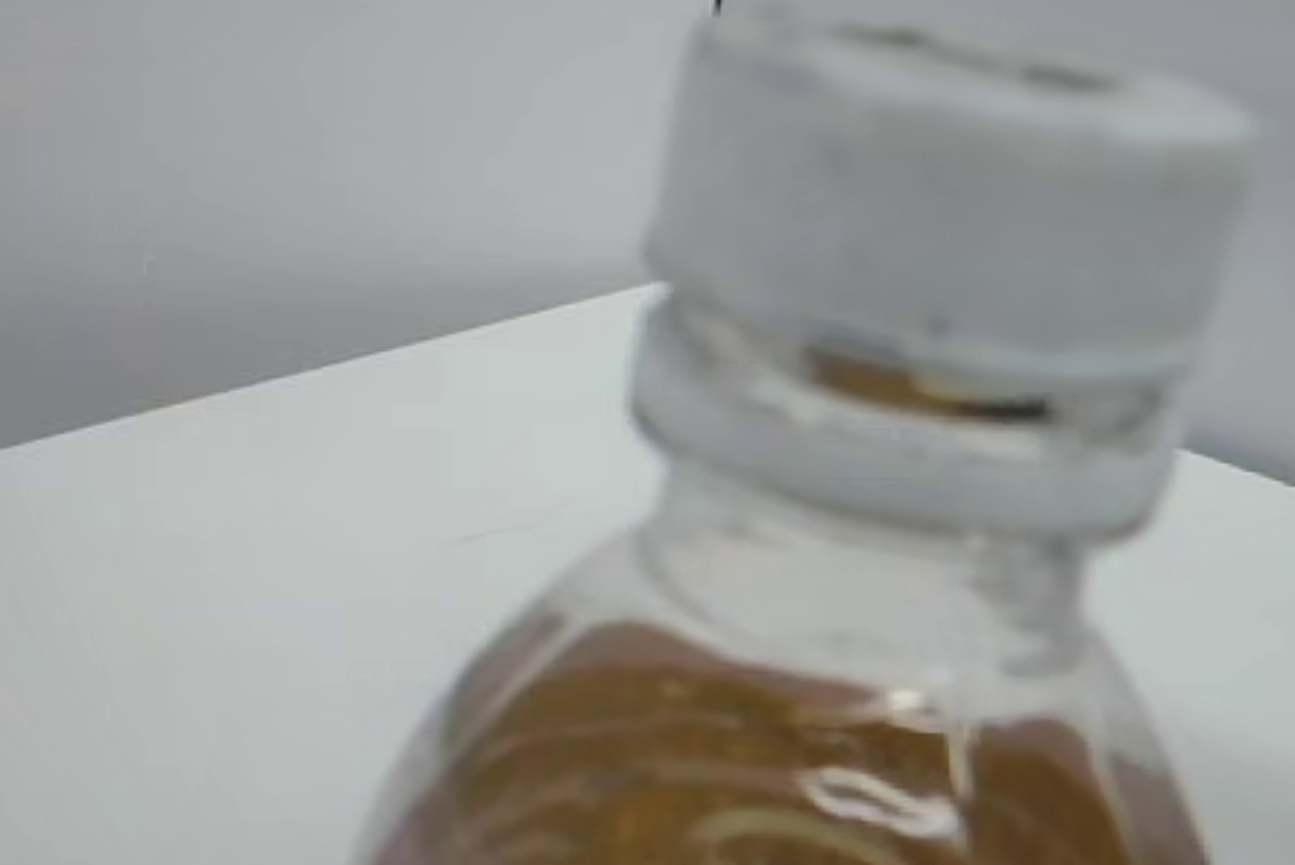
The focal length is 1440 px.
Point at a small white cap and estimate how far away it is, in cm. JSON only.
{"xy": [991, 224], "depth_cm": 69.5}
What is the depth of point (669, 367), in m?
0.635
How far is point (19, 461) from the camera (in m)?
0.490
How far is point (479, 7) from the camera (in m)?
0.675
